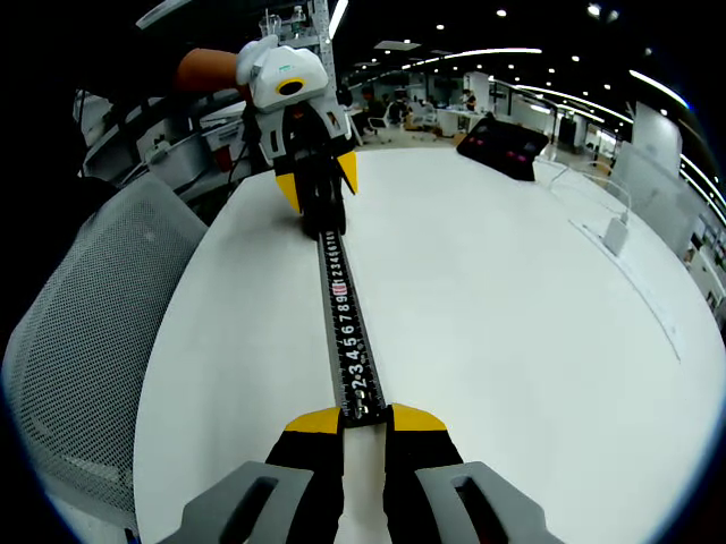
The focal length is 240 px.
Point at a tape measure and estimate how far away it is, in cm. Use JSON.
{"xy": [359, 391], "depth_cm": 12.4}
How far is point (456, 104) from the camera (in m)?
3.411
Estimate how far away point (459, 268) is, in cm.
20.9
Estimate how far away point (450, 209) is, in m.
0.288
